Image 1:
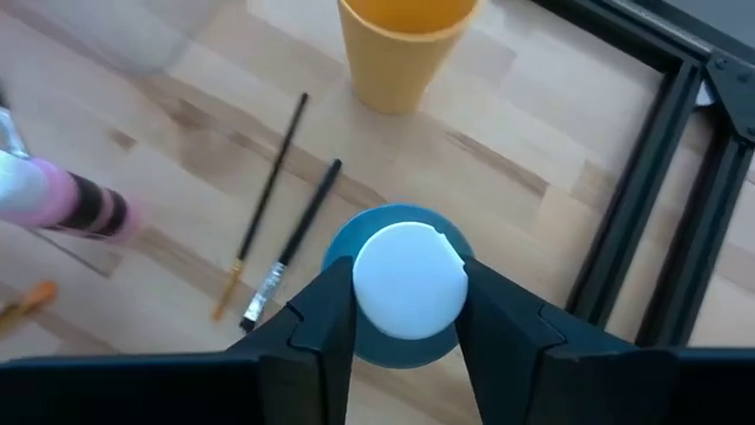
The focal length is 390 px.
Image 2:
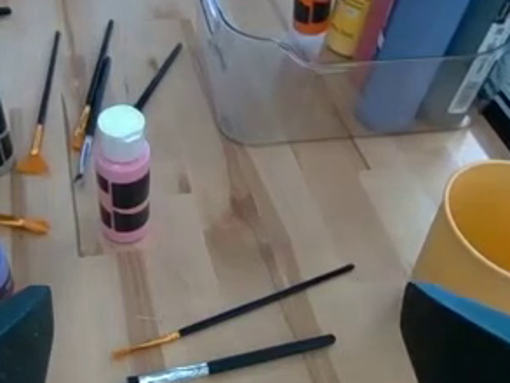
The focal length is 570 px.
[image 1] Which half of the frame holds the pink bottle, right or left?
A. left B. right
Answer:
A.
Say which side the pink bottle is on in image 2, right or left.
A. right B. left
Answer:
B.
